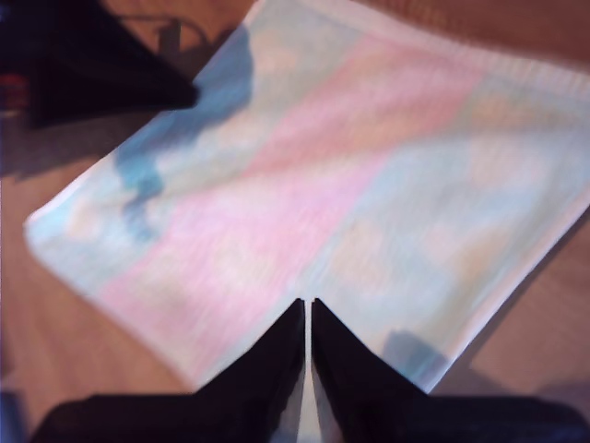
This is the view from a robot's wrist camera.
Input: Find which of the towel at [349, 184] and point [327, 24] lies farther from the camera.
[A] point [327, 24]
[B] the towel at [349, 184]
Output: A
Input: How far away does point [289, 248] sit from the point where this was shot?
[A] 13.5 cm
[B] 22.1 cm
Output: B
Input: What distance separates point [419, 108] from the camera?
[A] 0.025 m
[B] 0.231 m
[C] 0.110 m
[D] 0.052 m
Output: B
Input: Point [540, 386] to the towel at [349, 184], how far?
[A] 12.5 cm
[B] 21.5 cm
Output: A
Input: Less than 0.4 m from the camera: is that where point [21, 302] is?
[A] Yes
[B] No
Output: A
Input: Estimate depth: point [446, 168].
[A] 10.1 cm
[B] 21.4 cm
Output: B
